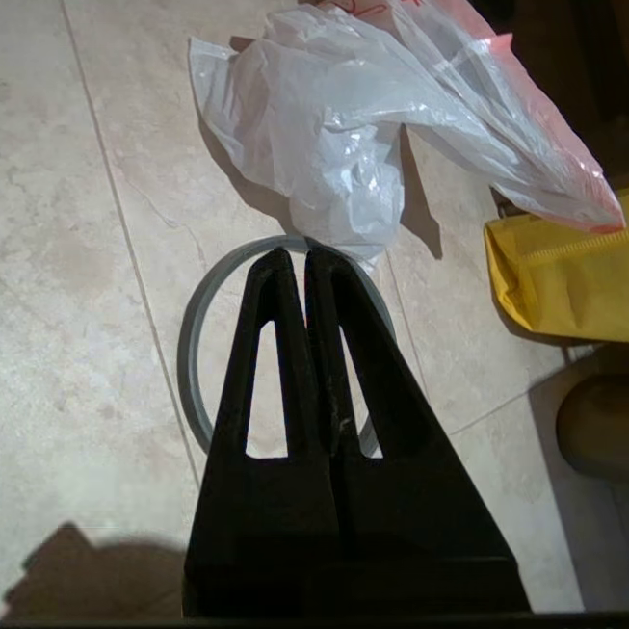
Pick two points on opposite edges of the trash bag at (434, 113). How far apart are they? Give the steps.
Real size ≈ 24.0 cm
Edges: (291, 217), (512, 57)
Size in the image = sqrt((512 - 291)^2 + (217 - 57)^2) = 273 px
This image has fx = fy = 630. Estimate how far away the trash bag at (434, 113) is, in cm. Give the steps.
Depth = focal length * real size / size in the image = 630 * 24.0 / 273 = 55.4 cm
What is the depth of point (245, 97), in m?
0.568
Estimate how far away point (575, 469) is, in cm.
83.6
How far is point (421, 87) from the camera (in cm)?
52.2
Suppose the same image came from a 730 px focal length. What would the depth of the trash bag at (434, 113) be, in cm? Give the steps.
Depth = focal length * real size / size in the image = 730 * 24.0 / 273 = 64.2 cm
